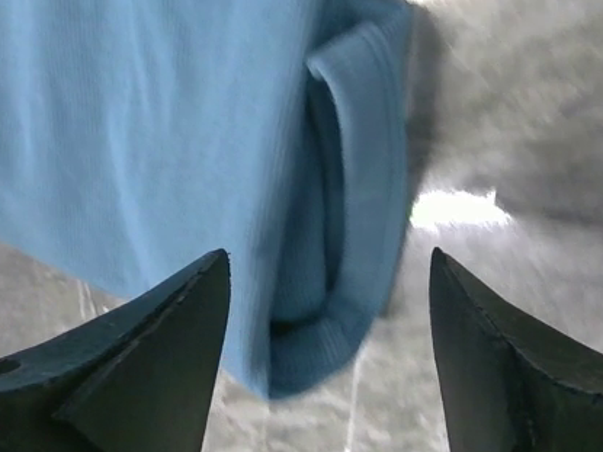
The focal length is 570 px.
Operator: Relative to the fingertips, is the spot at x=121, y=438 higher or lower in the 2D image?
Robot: Lower
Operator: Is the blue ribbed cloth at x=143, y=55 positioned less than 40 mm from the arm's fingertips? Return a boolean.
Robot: False
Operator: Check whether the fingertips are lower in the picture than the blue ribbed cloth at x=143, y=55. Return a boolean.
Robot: True
